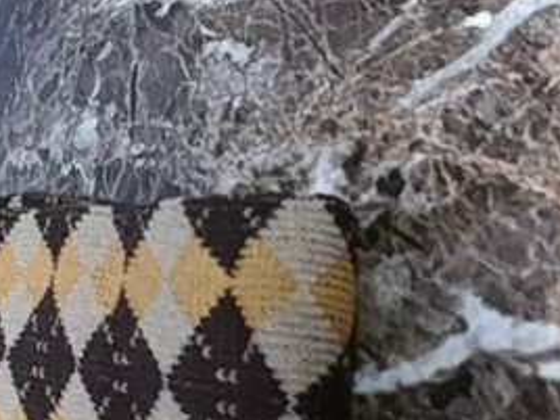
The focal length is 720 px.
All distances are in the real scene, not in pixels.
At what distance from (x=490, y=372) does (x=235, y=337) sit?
4.4 centimetres

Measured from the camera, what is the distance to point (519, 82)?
0.404 feet

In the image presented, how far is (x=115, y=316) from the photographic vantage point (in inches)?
5.73

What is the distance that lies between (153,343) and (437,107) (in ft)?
0.232

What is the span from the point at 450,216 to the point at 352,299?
0.023 metres

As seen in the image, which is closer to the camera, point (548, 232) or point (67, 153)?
point (548, 232)

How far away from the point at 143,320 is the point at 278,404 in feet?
0.120

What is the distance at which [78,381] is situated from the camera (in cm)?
15.0

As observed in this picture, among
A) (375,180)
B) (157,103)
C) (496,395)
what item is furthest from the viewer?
(157,103)

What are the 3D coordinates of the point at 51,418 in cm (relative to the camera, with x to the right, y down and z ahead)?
(-5.3, 4.7, 15.5)

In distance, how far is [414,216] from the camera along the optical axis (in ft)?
0.423

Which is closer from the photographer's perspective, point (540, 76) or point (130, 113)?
point (540, 76)

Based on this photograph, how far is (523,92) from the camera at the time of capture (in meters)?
0.122

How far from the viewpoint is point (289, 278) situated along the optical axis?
0.396 ft

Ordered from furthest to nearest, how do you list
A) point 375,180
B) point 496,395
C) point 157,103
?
point 157,103, point 375,180, point 496,395

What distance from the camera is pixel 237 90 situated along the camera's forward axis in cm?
16.2

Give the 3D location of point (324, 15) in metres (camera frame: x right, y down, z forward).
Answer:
(0.009, -0.042, 0.153)

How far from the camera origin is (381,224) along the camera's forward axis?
132mm

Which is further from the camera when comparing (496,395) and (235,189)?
(235,189)

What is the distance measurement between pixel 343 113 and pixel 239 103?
2.8cm

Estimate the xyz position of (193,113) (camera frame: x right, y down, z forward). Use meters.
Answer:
(-0.021, -0.023, 0.168)

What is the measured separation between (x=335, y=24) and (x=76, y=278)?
8.0 centimetres

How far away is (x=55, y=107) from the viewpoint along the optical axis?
203 millimetres
